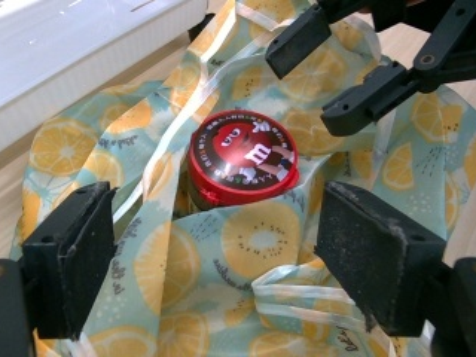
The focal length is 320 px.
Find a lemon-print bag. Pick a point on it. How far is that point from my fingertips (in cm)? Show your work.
Where the fingertips would meet: at (219, 199), depth ≈ 11.4 cm
Lemon-print bag: at (220, 287), depth ≈ 18.6 cm
Forward = object depth - fingertip depth = 18.6 - 11.4 = 7.2 cm
Right of the fingertips ≈ 0.7 cm
Down from the fingertips ≈ 5.5 cm
Straight-line distance = √(forward² + right² + down²) = √(7.2² + 0.7² + 5.5²) = 9.1 cm
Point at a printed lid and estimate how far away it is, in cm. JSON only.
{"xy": [243, 150], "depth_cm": 19.1}
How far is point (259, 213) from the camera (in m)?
0.183
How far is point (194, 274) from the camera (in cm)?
18.2
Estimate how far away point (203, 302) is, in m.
0.189
